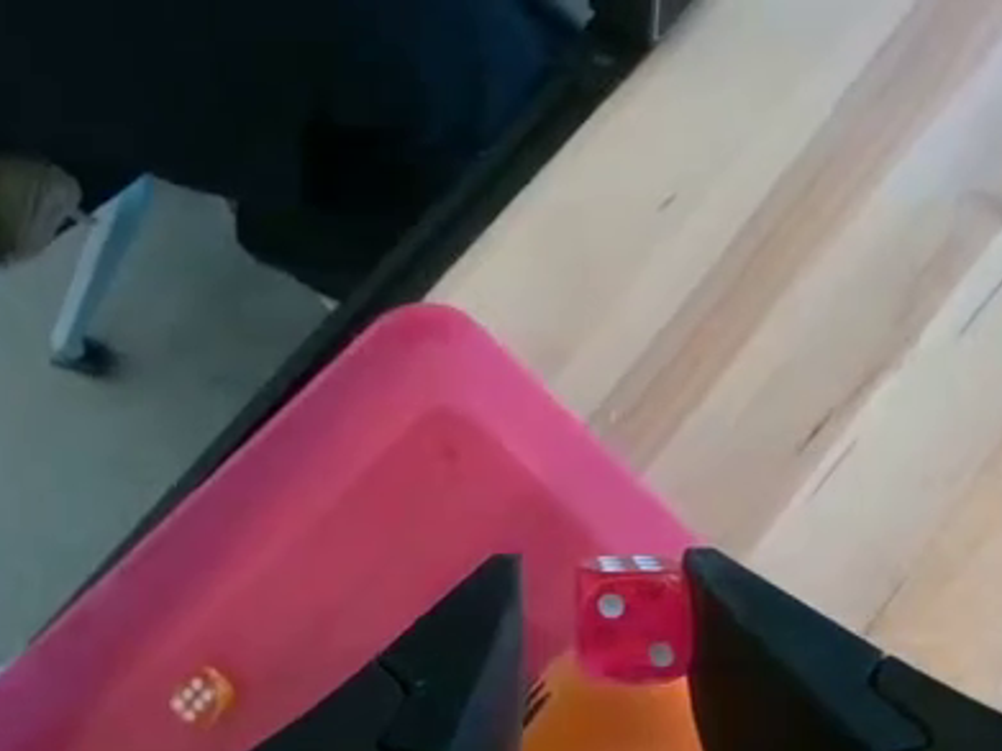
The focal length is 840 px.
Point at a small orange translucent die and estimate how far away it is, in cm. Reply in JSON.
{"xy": [203, 693], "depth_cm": 26.4}
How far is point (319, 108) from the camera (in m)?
0.548
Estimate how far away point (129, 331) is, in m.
1.156
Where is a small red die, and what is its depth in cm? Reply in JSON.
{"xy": [631, 588], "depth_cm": 10.5}
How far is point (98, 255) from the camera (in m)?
1.044
